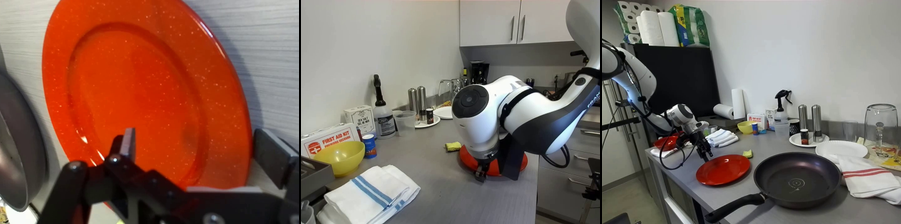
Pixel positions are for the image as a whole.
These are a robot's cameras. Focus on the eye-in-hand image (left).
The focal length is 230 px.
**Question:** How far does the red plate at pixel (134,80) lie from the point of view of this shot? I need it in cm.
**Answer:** 22.2

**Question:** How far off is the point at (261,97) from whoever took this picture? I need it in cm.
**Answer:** 15.7

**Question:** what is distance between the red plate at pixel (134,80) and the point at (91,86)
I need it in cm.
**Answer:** 6.9

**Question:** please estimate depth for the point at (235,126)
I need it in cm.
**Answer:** 16.0

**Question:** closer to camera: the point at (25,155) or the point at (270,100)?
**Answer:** point at (270,100)

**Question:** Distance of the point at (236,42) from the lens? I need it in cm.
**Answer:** 15.5

